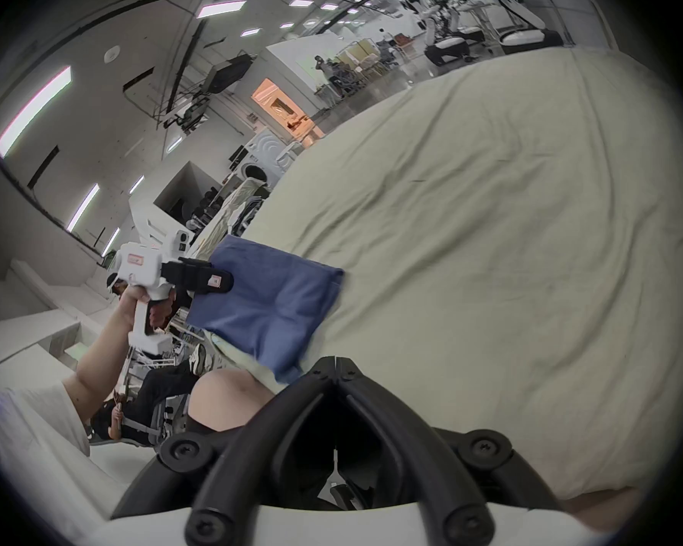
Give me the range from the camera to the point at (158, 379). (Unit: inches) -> 43.6 in
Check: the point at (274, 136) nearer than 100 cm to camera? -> No
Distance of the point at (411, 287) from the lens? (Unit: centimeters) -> 24.3 cm
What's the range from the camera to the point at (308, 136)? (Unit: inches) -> 196.5 in
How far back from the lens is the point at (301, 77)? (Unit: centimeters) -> 494.7 cm
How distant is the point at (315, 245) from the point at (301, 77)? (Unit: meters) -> 7.687 m
